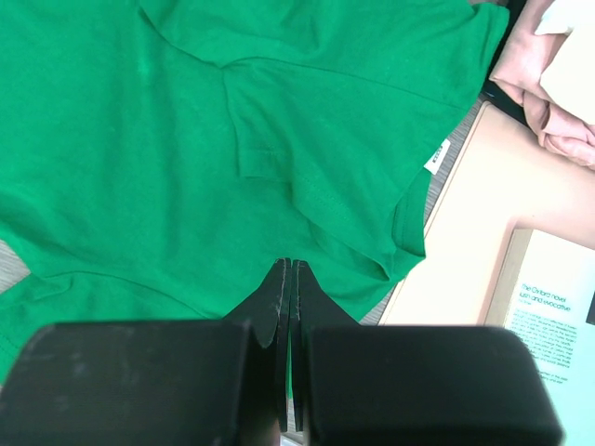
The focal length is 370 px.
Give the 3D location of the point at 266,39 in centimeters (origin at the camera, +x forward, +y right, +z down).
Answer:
(25.2, -2.3, -12.8)

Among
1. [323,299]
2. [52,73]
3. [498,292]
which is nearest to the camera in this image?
[323,299]

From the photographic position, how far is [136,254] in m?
0.25

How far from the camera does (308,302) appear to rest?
0.313ft

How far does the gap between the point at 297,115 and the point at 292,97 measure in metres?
0.01

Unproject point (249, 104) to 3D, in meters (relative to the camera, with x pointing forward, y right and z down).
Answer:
(0.258, -0.035, -0.084)

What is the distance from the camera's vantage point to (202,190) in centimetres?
26.0

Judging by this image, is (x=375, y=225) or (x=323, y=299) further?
(x=375, y=225)

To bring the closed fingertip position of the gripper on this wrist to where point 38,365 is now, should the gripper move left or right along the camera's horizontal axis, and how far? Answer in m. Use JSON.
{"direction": "left", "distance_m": 0.020}

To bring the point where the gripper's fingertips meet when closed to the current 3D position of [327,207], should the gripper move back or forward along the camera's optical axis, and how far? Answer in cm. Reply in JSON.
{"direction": "forward", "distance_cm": 10.5}

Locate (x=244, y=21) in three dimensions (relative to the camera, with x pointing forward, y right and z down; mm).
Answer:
(251, -37, -140)

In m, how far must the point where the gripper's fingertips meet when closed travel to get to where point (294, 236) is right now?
0.13

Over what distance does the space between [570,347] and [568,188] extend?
14.4 centimetres

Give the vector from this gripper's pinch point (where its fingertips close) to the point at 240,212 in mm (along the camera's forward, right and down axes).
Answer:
(118, -40, -26)

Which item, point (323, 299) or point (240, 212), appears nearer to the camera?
point (323, 299)

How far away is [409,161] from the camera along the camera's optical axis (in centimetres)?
29.4

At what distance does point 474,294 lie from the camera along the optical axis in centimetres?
32.1

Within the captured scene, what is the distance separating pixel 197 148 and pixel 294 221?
8.8cm

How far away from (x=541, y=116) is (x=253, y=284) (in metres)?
0.27

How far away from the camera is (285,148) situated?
25.9 cm

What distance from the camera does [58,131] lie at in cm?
23.4

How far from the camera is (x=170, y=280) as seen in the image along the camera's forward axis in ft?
0.84

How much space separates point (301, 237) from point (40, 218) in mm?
176

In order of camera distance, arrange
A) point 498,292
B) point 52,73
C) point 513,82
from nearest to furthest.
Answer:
point 52,73
point 513,82
point 498,292

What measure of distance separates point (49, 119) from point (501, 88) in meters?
0.33

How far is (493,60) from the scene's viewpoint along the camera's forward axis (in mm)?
294

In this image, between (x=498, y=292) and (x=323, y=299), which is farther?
(x=498, y=292)
